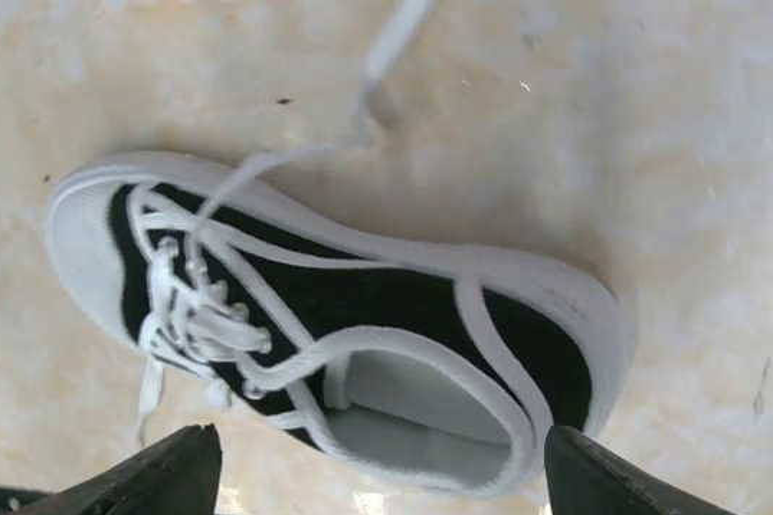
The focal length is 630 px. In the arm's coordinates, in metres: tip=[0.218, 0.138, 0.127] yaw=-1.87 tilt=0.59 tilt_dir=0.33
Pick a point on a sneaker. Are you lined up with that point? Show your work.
Sneaker: at (412, 351)
Where the gripper would land: (431, 365)
Gap right in the image ≈ -0.005 m
Gap up in the image ≈ 0.004 m
Image right, in the arm's axes = (cos(yaw), sin(yaw)) = (cos(-1.87), sin(-1.87)) = (-0.295, -0.956)
Image up, in the arm's axes = (-sin(yaw), cos(yaw)) = (0.956, -0.295)
Move = gap right * image right + gap up * image up = -0.005 * (-0.295, -0.956) + 0.004 * (0.956, -0.295) = (0.005, 0.004) m
New position = tip + move = (0.218, 0.138) + (0.005, 0.004) = (0.223, 0.142) m
Length of the move = sqrt(0.005^2 + 0.004^2) = 0.006 m
Lined up (within 0.02 m)? 0.006 < 0.02, so yes
